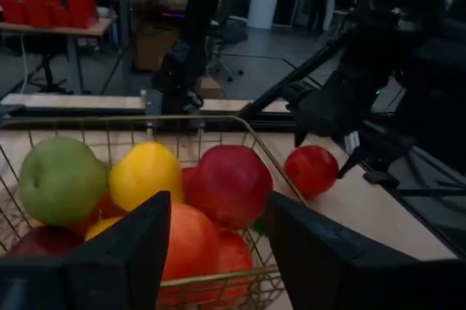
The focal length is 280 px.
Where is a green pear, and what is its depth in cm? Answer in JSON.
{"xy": [63, 172], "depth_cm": 24.1}
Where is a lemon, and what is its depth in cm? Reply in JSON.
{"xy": [146, 173], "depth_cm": 26.1}
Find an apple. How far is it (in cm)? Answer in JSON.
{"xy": [48, 241], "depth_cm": 24.3}
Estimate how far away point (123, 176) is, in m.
0.258
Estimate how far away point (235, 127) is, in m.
0.622
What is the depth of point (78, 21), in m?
1.909
